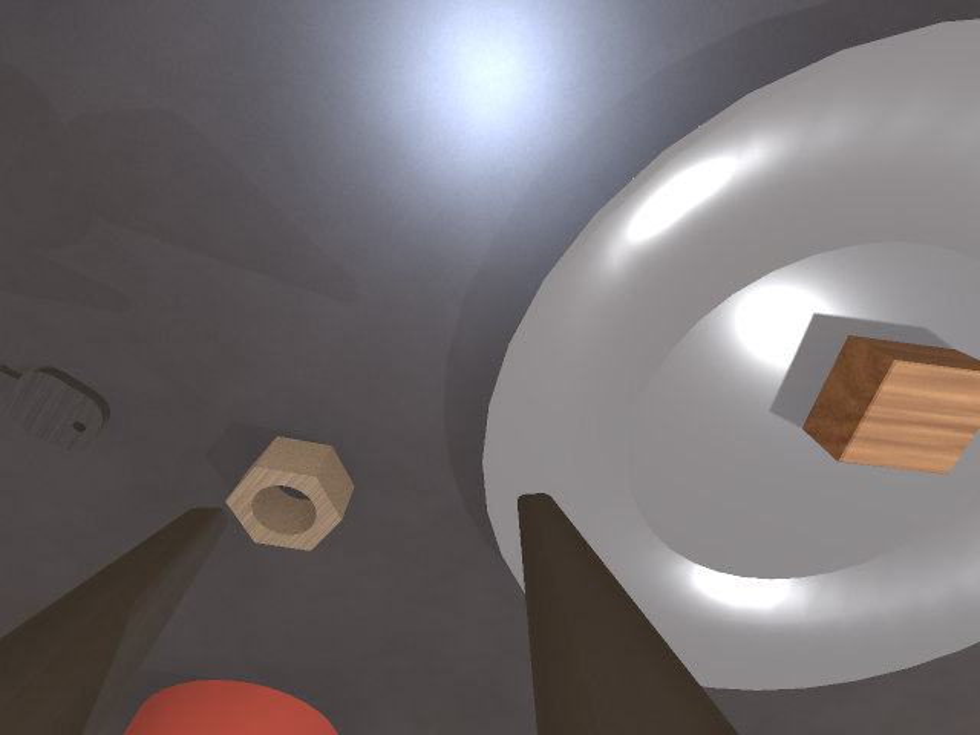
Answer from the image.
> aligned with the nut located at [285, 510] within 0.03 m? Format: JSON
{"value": false}
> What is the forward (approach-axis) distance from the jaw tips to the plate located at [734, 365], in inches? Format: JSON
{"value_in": 2.3}
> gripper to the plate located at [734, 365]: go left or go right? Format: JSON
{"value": "right"}
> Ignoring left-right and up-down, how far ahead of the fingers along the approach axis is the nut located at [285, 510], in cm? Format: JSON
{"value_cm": 5.7}
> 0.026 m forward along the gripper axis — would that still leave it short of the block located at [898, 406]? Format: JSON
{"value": true}
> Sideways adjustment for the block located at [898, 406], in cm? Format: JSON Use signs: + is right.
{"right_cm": 13.6}
